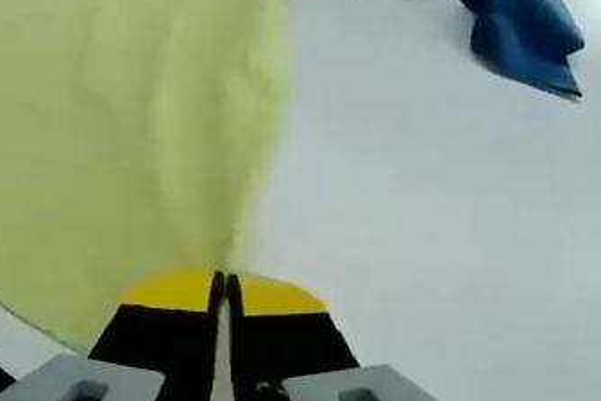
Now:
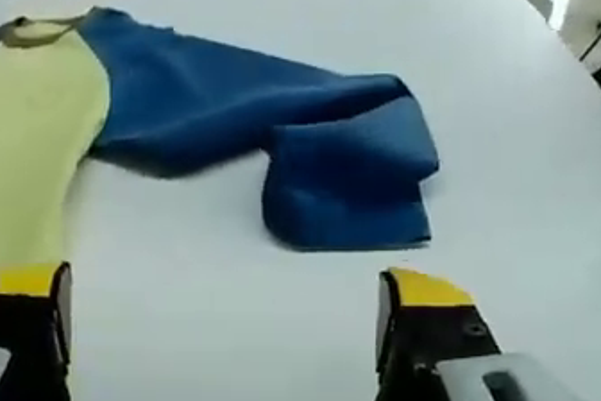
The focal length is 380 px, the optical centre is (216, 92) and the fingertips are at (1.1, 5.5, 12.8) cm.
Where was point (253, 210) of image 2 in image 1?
[462, 34]
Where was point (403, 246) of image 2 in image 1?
[563, 95]
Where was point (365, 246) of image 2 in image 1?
[543, 87]
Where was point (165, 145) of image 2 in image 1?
out of view
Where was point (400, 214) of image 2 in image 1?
[561, 71]
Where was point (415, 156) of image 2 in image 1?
[574, 32]
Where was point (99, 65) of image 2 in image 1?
out of view
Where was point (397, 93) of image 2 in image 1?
out of view
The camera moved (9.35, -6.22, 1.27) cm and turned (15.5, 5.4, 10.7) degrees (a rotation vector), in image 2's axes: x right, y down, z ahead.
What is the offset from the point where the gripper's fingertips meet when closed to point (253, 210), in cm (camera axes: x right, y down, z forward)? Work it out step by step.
Match in image 1: (462, 34)
Lens distortion: too large to triangulate
Depth by eye: about 17.3 cm
Right of the camera: about 1.7 cm
Down from the camera: about 5.6 cm
Offset = (right, down, depth) - fingertips = (1.7, 5.6, 17.3) - (1.1, 5.5, 12.8) = (0.6, 0.1, 4.5) cm
Between the fingers? no
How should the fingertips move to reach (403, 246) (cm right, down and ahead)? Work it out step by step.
Match in image 1: (563, 95)
Lens distortion: too large to triangulate
Depth by eye: about 14.4 cm
Right of the camera: about 8.2 cm
Down from the camera: about 6.8 cm
Offset = (right, down, depth) - fingertips = (8.2, 6.8, 14.4) - (1.1, 5.5, 12.8) = (7.1, 1.3, 1.6) cm
Between the fingers? no
